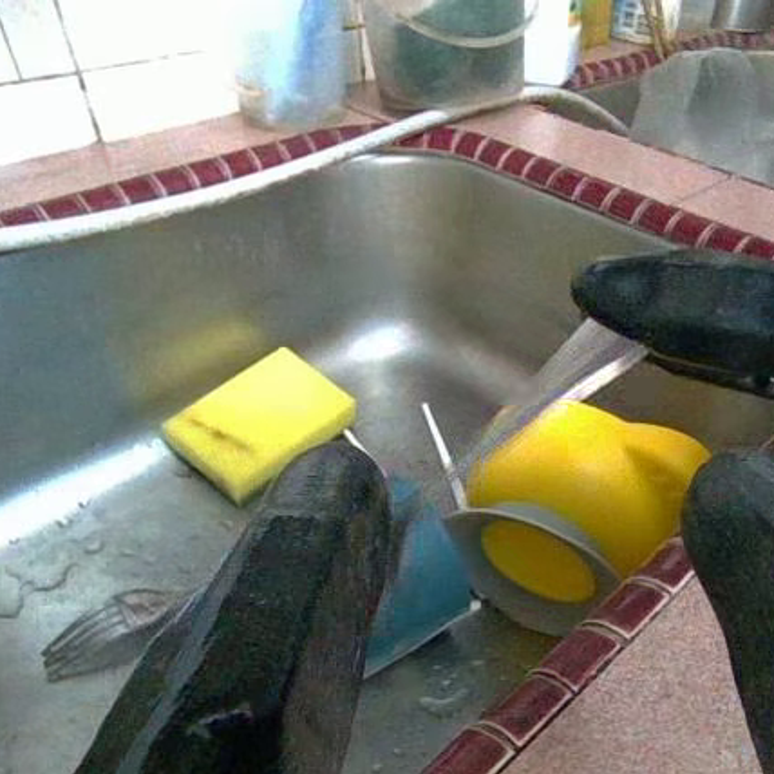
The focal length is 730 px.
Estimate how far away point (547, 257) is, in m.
0.426
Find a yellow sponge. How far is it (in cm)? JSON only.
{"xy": [277, 407], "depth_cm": 43.7}
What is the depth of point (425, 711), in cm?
32.4
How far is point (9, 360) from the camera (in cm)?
34.6
